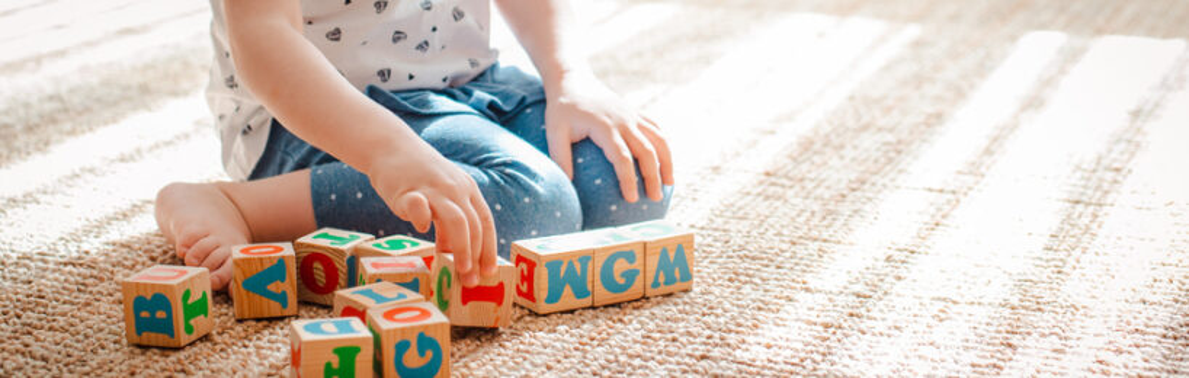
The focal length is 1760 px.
How much distance separates the camera from the blue polka dot pants?
A: 191 cm
B: 343 cm
C: 106 cm
D: 59 cm
C

